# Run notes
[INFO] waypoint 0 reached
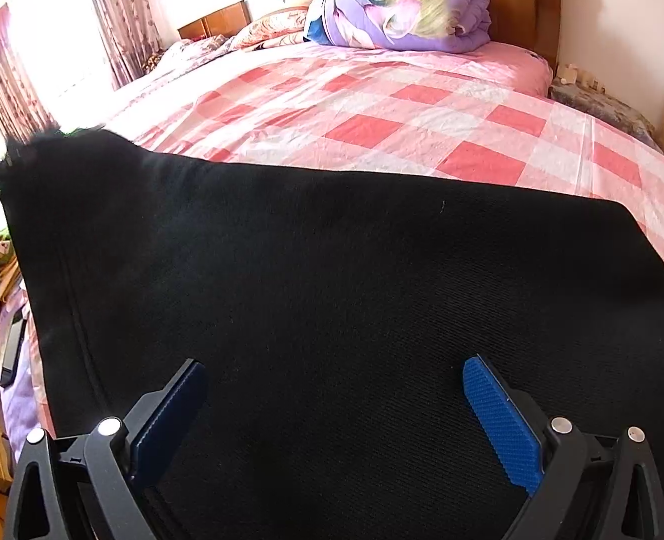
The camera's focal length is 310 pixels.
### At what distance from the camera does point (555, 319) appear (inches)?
4.2

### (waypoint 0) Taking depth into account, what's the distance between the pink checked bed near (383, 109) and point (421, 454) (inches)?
12.1

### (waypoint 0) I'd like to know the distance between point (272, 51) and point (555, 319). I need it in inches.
61.0

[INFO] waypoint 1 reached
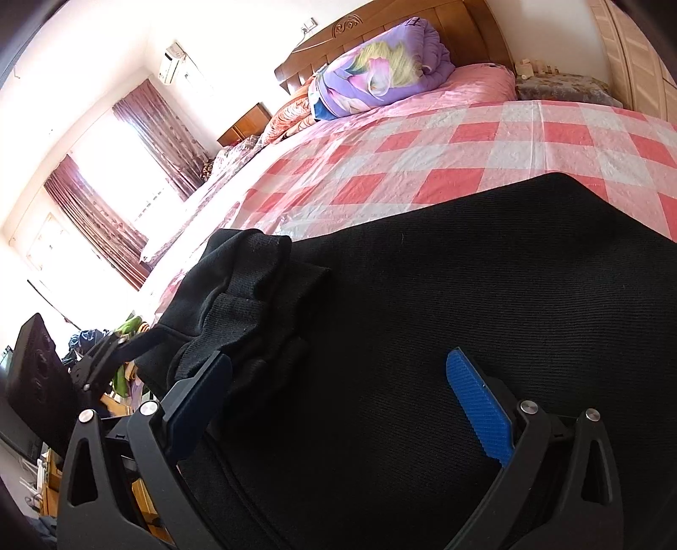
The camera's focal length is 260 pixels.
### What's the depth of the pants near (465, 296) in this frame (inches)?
4.8

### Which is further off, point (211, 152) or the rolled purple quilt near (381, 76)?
point (211, 152)

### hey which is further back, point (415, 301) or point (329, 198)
point (329, 198)

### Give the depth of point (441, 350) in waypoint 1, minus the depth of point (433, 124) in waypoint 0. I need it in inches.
-5.6

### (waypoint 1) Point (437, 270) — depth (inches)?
5.6

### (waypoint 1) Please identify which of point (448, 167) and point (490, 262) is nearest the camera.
point (490, 262)

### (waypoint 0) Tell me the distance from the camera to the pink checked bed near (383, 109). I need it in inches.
11.5

